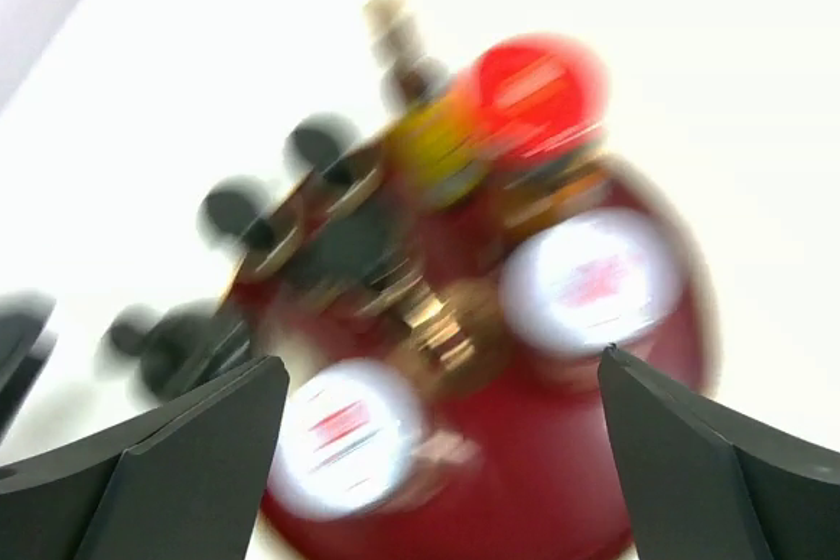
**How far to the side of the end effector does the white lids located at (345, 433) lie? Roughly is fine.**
4 cm left

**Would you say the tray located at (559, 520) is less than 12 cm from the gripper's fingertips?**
no

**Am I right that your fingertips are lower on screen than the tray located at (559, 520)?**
no

